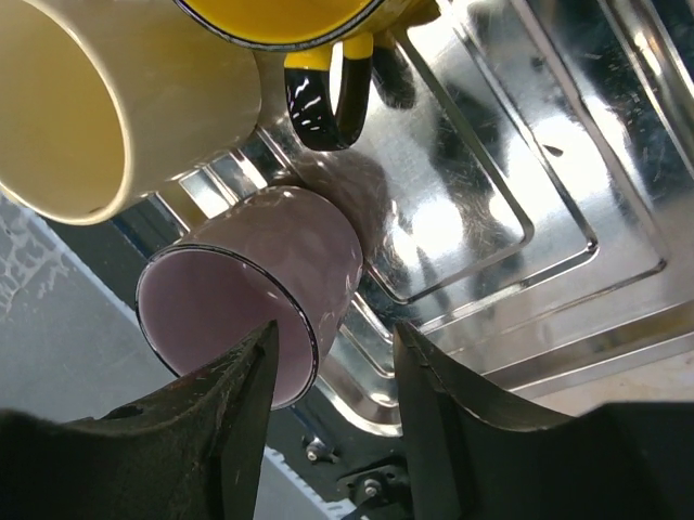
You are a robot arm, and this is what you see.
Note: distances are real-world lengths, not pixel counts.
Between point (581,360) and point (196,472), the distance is 8.9 inches.
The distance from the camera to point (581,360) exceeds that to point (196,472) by 6.4 inches.
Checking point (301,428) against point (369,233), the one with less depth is point (369,233).
